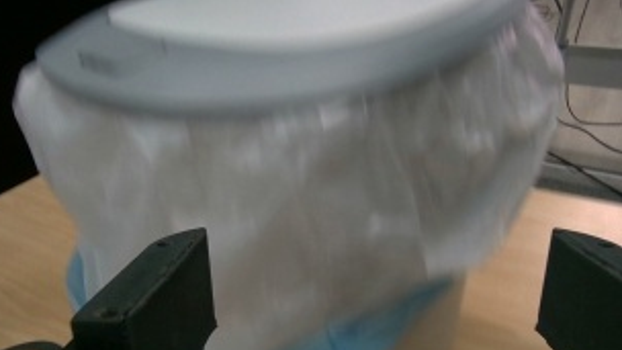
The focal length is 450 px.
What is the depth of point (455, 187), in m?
0.171
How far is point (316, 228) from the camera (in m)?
0.144
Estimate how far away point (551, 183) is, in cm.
159.0
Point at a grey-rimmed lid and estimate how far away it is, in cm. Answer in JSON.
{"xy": [127, 70], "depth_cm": 15.0}
